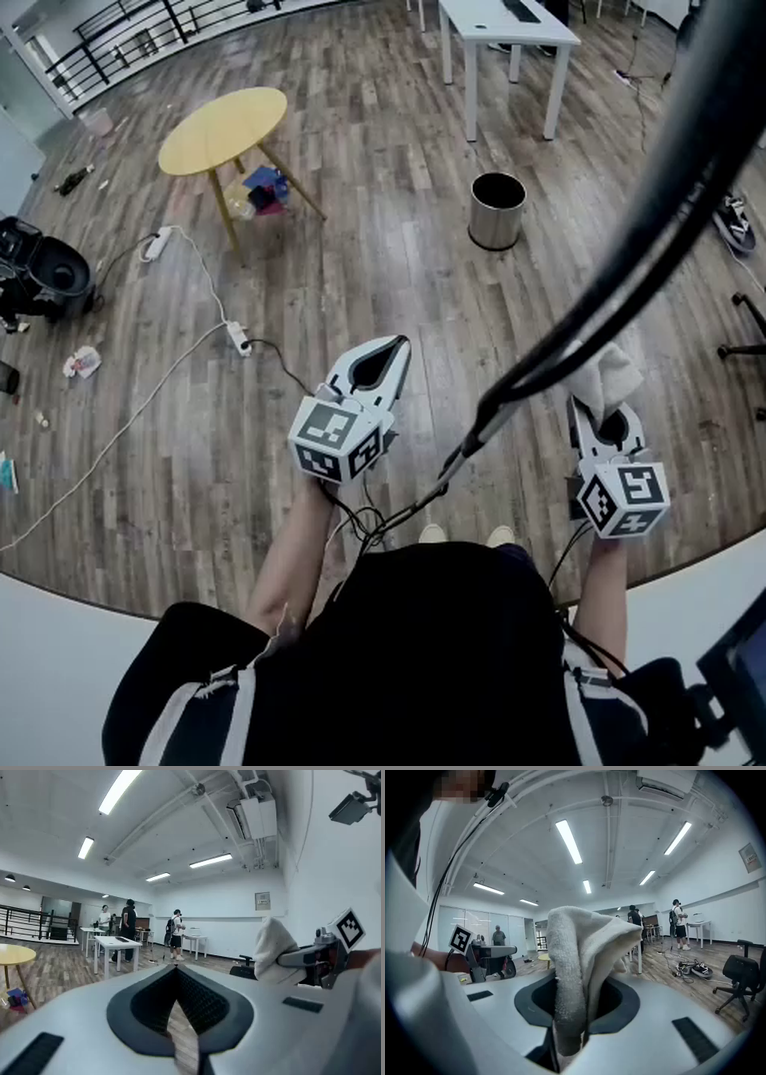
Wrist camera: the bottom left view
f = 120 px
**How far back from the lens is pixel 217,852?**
10.7 feet

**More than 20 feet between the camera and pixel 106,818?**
No

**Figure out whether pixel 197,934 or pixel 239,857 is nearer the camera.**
Pixel 239,857

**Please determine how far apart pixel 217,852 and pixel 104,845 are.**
12.1 feet

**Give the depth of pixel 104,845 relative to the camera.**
9.3 feet

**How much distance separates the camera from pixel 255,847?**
8.8 feet

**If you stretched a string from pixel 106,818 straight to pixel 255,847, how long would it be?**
12.9 feet

